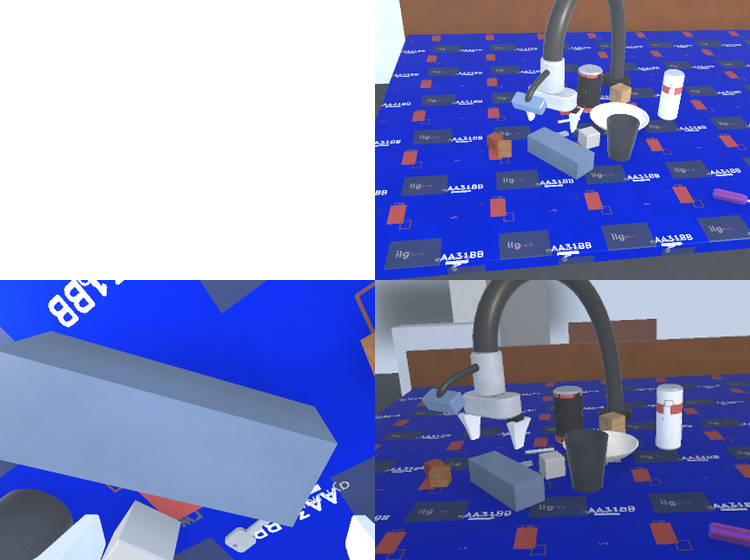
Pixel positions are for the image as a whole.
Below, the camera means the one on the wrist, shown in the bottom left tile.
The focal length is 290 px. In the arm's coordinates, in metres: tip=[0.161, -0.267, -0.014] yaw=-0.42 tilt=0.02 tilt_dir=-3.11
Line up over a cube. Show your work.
Cube: pixel (141, 543)
Going straight down, the gripper lands at: (227, 482)
Offset right in the image ≈ -0.056 m
Offset up in the image ≈ -0.061 m
Image right, in the arm's axes = (cos(yaw), sin(yaw)) = (cos(-0.42), sin(-0.42)) = (0.913, -0.408)
Image up, in the arm's axes = (-sin(yaw), cos(yaw)) = (0.408, 0.913)
Move = offset right * image right + offset up * image up = -0.056 * (0.913, -0.408) + (-0.061) * (0.408, 0.913) = (-0.076, -0.033) m
New position = tip + move = (0.161, -0.267) + (-0.076, -0.033) = (0.085, -0.300) m
Distance to move = sqrt((-0.076)^2 + (-0.033)^2) = 0.083 m
Lined up before moving (within 0.02 m)? 0.083 >= 0.02, so no
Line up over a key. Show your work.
Key: pixel (244, 536)
Going straight down, the gripper lands at: (227, 482)
Offset right in the image ≈ 0.013 m
Offset up in the image ≈ -0.086 m
Image right, in the arm's axes = (cos(yaw), sin(yaw)) = (cos(-0.42), sin(-0.42)) = (0.913, -0.408)
Image up, in the arm's axes = (-sin(yaw), cos(yaw)) = (0.408, 0.913)
Move = offset right * image right + offset up * image up = 0.013 * (0.913, -0.408) + (-0.086) * (0.408, 0.913) = (-0.023, -0.084) m
New position = tip + move = (0.161, -0.267) + (-0.023, -0.084) = (0.138, -0.351) m
Distance to move = sqrt((-0.023)^2 + (-0.084)^2) = 0.087 m
Lined up before moving (within 0.02 m)? 0.087 >= 0.02, so no
